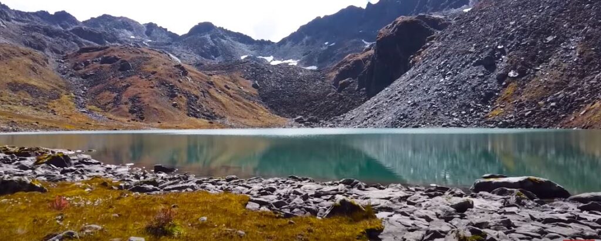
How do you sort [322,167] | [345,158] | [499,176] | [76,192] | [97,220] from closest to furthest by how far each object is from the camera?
[97,220] < [76,192] < [499,176] < [322,167] < [345,158]

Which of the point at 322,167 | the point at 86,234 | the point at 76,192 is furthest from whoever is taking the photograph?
the point at 322,167

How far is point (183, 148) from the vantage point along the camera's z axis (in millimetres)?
75500

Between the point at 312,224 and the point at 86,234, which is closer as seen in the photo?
the point at 86,234

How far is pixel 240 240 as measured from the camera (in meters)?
14.7

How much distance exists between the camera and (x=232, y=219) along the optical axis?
18.0 metres

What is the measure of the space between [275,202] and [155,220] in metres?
7.23

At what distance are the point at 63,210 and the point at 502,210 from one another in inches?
885

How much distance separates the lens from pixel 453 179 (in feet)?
117

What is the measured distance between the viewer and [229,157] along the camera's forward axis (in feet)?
193

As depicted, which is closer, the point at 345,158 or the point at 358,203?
the point at 358,203

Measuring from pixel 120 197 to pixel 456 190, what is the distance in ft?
73.0

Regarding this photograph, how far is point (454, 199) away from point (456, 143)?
51.8 m

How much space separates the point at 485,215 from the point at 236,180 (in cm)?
2093

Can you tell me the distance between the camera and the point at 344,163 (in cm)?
4938

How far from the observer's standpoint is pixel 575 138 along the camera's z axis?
7288 centimetres

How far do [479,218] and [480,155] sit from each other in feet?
126

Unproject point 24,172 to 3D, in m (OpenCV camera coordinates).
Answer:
(-23.76, 4.50, 32.59)

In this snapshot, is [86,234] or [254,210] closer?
[86,234]

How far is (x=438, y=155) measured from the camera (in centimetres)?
5416

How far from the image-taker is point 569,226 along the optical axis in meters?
16.6

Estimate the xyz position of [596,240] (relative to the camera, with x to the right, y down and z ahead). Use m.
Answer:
(10.95, 4.45, 14.01)

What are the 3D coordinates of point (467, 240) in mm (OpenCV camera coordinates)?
(6241, 4475, 14156)
